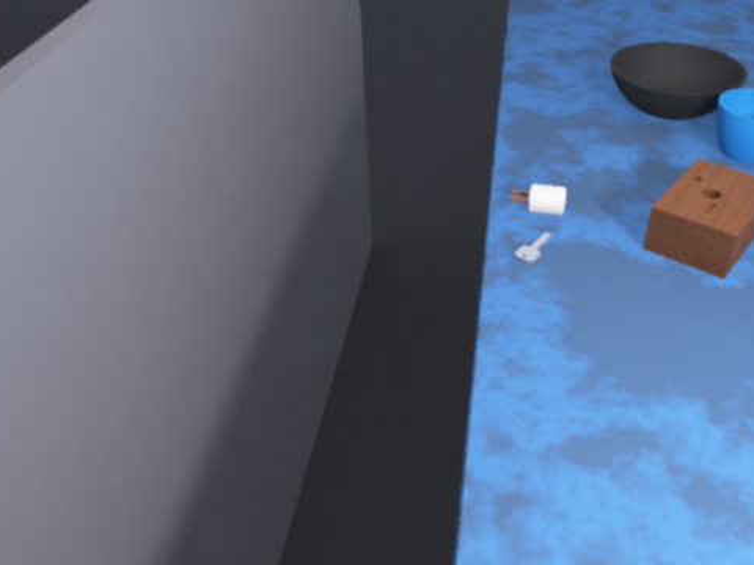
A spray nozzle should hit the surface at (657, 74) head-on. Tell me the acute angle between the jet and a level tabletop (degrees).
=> 44
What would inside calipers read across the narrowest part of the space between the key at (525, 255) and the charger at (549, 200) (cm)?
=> 3
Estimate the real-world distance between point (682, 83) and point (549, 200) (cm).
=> 36
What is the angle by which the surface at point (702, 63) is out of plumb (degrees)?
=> 27
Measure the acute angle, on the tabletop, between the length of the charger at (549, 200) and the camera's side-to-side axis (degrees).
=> 14
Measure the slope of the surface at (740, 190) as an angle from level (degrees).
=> 0
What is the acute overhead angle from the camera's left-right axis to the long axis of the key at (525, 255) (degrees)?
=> 51
